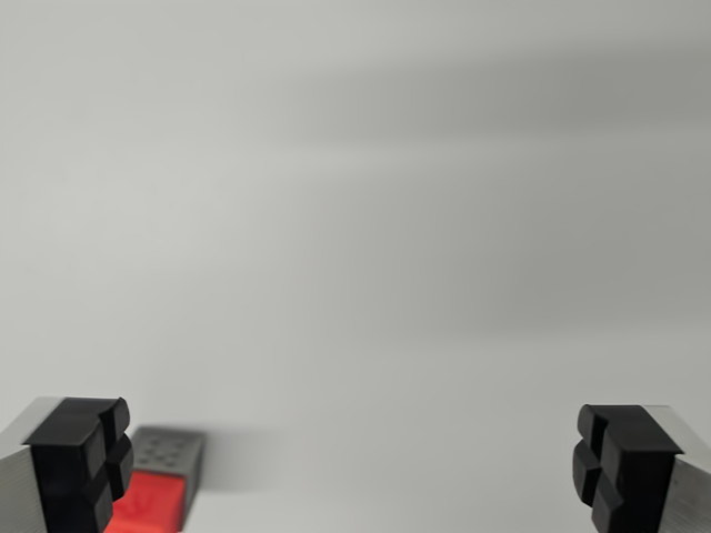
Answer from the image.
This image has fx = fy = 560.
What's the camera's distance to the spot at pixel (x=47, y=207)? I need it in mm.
roughly 416mm
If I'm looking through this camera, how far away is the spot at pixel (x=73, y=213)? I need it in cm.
roughly 41.8cm
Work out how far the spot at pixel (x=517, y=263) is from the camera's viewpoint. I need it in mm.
roughly 440mm
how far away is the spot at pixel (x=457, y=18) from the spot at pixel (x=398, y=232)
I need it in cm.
roughly 15.7cm
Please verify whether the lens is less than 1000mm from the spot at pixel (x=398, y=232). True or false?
true
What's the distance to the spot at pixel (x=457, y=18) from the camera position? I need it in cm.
roughly 39.6cm
